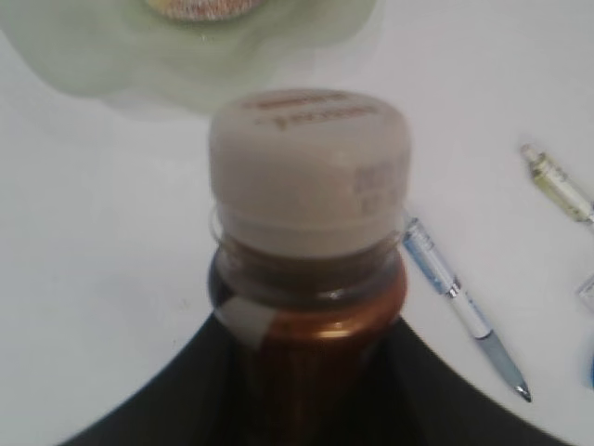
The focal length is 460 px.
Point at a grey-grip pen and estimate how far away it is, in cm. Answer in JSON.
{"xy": [418, 242], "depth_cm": 26.8}
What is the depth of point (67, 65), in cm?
25.3
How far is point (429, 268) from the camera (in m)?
0.272
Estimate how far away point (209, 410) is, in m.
0.070
